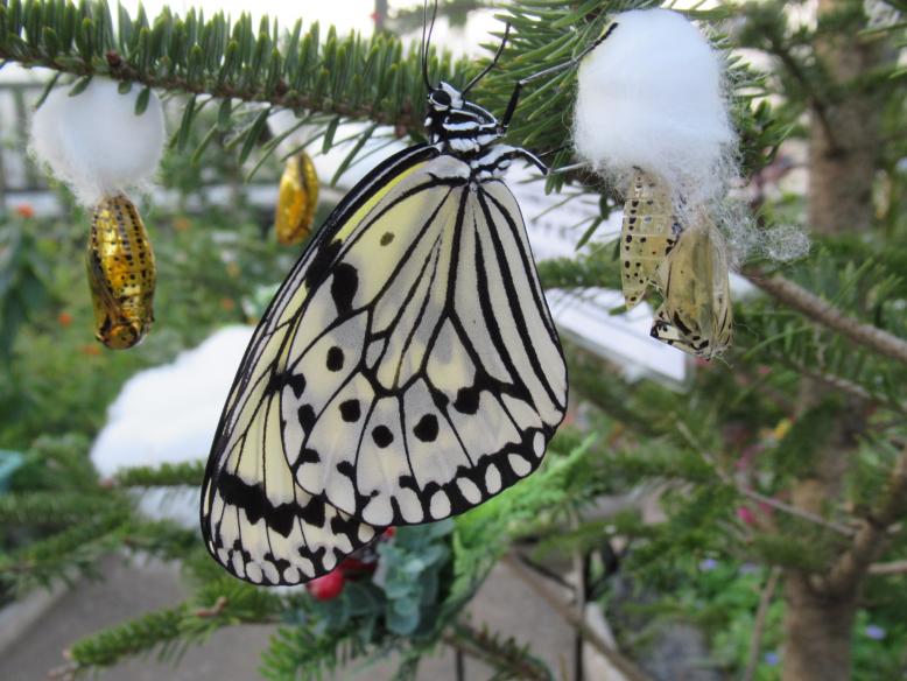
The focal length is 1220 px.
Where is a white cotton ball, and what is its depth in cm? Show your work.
Location: (655, 105)
Endpoints: (618, 14), (697, 203)
Span in the image = sqrt((697 - 618)^2 + (203 - 14)^2) = 205 px
Actual span ≈ 2.8 cm
Distance from the camera = focal length * actual span / span in the image = 1220 * 2.8 / 205 = 16.7 cm
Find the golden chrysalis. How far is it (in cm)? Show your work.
Location: (120, 273)
Endpoints: (115, 196), (125, 348)
Span in the image = sqrt((125 - 115)^2 + (348 - 196)^2) = 152 px
Actual span ≈ 2.7 cm
Distance from the camera = focal length * actual span / span in the image = 1220 * 2.7 / 152 = 21.7 cm
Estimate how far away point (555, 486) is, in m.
0.290
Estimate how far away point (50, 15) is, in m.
0.194
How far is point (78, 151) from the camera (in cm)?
20.6
